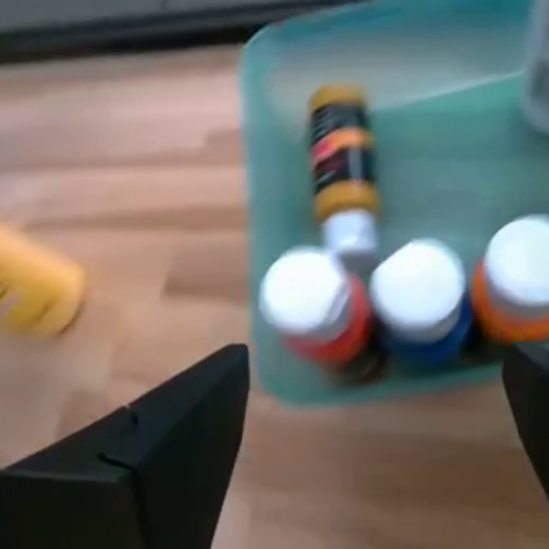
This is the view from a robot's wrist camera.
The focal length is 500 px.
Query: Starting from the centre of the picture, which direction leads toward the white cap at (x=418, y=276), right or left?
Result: Right.
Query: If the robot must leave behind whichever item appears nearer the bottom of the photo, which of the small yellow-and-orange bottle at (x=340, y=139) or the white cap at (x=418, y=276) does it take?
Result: The small yellow-and-orange bottle.
